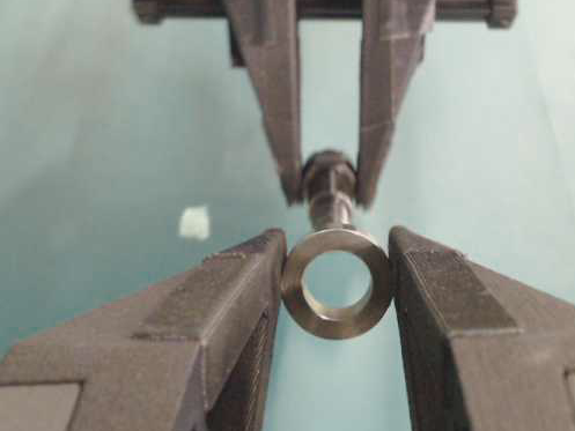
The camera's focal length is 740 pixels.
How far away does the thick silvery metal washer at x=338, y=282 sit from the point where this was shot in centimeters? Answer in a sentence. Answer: Relative to the camera, the thick silvery metal washer at x=338, y=282 sits at a depth of 31.6cm.
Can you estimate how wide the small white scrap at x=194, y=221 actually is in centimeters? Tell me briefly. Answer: The small white scrap at x=194, y=221 is approximately 1.3cm in width.
